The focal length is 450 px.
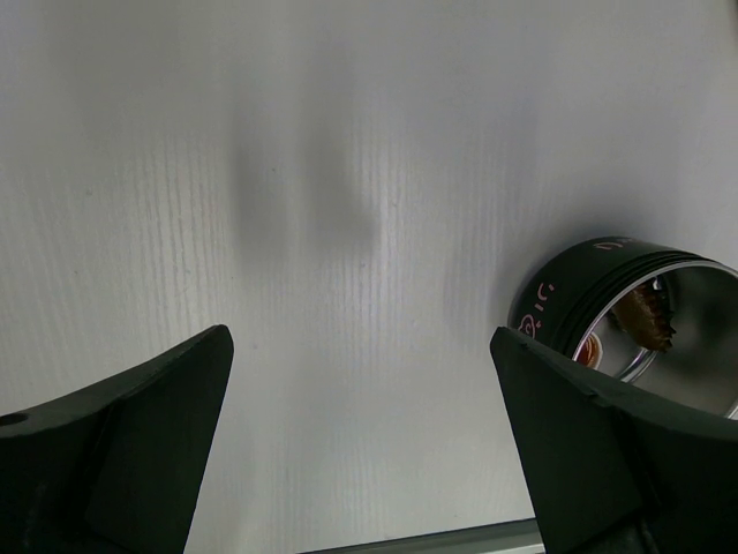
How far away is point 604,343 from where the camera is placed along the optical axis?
0.290 metres

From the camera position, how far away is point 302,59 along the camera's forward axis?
0.207m

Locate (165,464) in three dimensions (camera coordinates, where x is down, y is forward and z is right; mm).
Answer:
(41, 100, -46)

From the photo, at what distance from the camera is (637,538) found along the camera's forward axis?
74 mm

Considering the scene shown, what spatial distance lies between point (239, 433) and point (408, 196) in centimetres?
16.5

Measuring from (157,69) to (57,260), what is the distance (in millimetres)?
101

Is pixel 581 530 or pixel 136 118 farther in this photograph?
pixel 136 118

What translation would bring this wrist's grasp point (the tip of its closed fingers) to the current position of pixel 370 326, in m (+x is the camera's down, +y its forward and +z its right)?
(0.006, 0.106, 0.002)

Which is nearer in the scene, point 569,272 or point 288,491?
point 569,272

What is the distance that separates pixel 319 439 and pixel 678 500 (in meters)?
0.231

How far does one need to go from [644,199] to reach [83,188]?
303 millimetres

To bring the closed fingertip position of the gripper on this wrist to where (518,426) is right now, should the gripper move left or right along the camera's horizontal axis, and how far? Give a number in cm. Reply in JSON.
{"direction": "right", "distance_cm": 4.4}

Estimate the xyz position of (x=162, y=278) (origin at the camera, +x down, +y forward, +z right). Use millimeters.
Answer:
(-1, 224, -104)

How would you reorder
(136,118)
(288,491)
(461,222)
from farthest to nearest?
(288,491), (461,222), (136,118)

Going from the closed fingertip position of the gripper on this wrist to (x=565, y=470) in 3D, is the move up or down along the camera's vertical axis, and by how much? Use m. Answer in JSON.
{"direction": "down", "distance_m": 0.022}

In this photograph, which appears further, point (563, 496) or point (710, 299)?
point (710, 299)

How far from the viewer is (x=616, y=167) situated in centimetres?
25.7

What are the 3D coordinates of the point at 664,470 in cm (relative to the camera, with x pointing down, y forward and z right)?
(2.8, 6.6, 4.3)

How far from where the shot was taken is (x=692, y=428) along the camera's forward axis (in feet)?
0.224

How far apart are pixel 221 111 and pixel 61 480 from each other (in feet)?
0.585

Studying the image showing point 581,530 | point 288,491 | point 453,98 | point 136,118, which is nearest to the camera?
point 581,530

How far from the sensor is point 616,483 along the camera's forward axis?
78 millimetres

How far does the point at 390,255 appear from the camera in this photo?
24.5 cm

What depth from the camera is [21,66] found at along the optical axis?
0.186 metres

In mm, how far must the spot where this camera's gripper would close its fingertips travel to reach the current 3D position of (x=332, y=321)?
102

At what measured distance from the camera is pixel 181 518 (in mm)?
109

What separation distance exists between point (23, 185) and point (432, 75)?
19.6 cm
